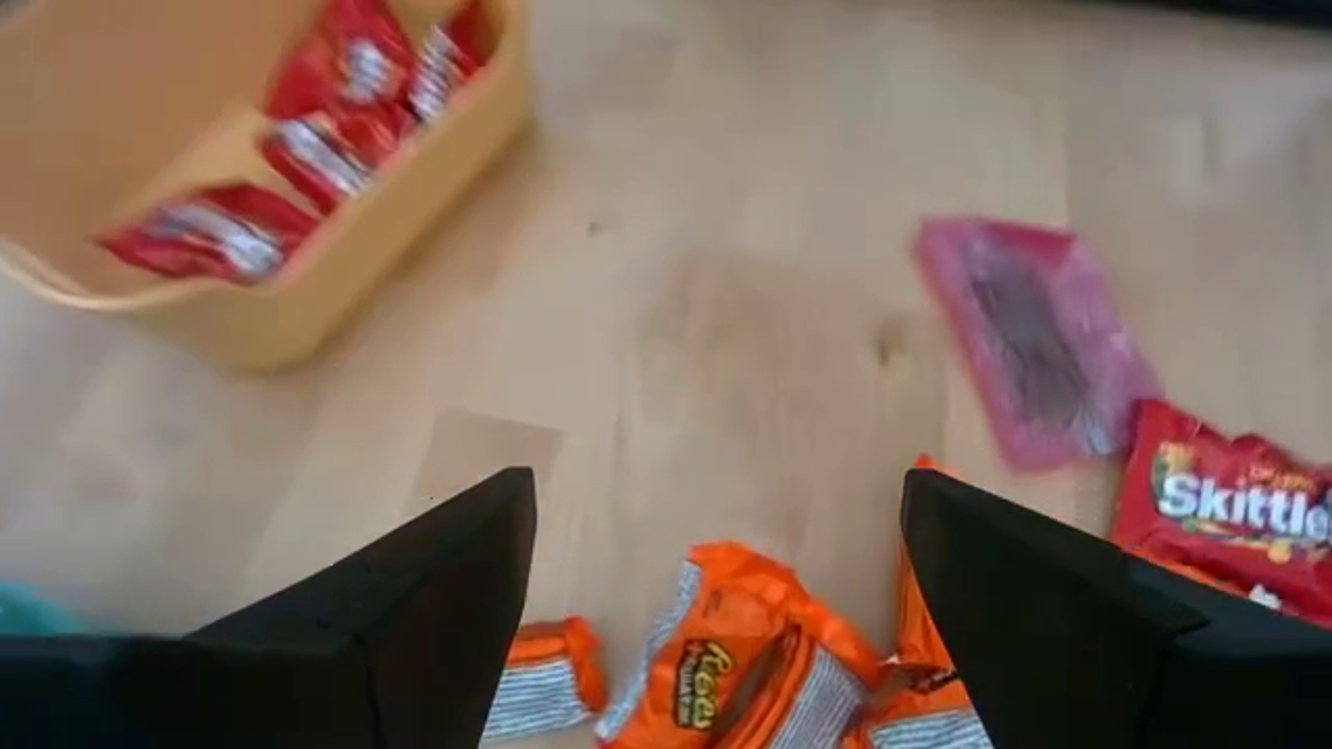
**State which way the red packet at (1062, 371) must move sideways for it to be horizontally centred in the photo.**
left

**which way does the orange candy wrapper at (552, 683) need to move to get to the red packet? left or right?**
right

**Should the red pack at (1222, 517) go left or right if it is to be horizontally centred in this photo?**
left

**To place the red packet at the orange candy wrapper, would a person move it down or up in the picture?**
down

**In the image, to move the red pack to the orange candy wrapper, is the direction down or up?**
down

